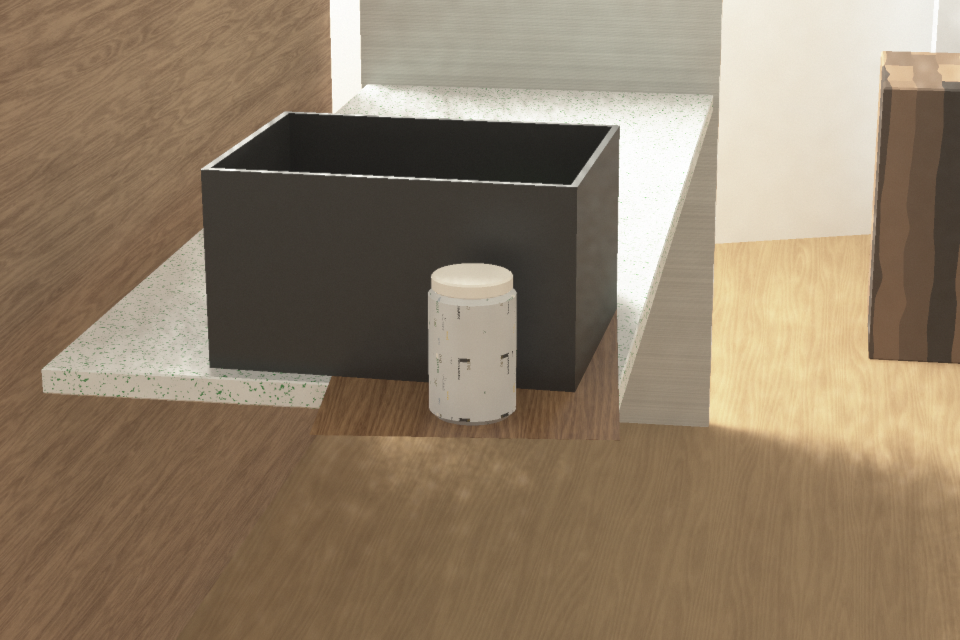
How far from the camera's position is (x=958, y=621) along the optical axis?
3.066 metres

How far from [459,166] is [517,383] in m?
0.356

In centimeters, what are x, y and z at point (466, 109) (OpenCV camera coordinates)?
(-2.3, -35.8, 354.7)

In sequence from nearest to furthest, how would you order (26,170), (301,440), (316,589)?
(26,170), (316,589), (301,440)

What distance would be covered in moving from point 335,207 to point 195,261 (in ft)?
1.742

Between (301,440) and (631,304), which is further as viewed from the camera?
(301,440)

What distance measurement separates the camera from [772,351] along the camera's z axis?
426.5 centimetres

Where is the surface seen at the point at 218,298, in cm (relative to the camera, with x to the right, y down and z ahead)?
(-27.9, -2.3, 222.7)

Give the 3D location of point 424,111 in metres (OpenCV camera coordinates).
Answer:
(-0.094, -0.353, 3.532)

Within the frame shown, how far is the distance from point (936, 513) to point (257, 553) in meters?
1.120

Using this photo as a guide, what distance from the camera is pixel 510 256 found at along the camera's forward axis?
2.145 metres

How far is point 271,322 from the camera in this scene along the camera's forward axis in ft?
7.292

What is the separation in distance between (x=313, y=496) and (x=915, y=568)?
1.006 metres

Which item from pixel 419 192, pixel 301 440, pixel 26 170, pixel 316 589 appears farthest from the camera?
pixel 301 440

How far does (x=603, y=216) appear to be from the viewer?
2302 mm

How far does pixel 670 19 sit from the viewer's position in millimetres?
3633

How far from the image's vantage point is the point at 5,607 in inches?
93.32

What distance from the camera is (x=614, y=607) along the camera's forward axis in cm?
311.5

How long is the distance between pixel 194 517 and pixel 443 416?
3.558 feet

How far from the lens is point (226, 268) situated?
7.267ft

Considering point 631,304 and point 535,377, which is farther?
point 631,304

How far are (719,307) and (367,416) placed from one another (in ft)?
8.310

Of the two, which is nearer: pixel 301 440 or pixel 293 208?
pixel 293 208
